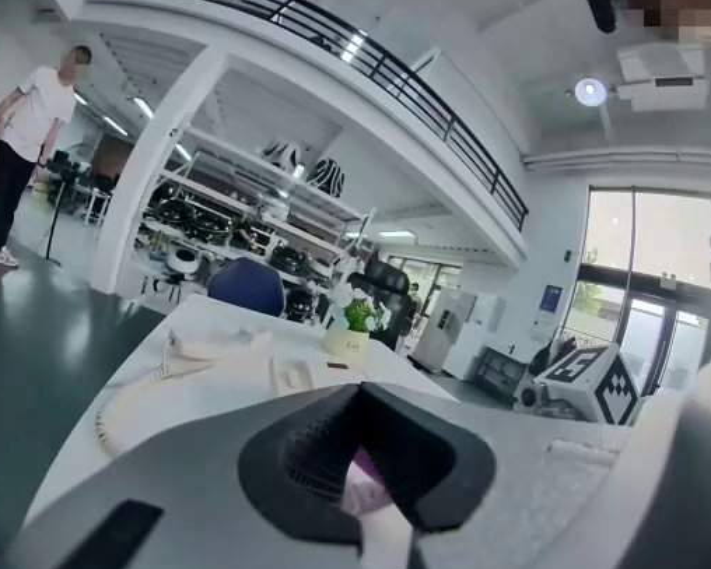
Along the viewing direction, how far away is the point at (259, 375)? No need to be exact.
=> I'd estimate 0.33 metres.
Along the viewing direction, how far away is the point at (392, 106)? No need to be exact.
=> I'd estimate 1.72 metres.
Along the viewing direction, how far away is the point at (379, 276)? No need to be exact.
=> I'd estimate 1.43 metres.
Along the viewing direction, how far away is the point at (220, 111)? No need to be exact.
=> I'd estimate 2.44 metres.
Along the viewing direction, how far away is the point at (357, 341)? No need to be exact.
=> I'd estimate 0.57 metres.
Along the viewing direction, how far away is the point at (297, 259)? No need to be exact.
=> I'd estimate 2.07 metres.
